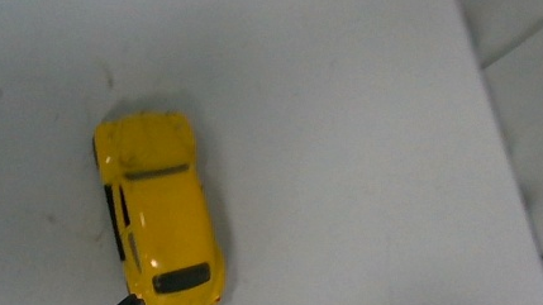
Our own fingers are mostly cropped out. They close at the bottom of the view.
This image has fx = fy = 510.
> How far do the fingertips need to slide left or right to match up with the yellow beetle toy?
Roughly 6 cm left.
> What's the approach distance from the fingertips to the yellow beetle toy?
The yellow beetle toy: 10 cm.
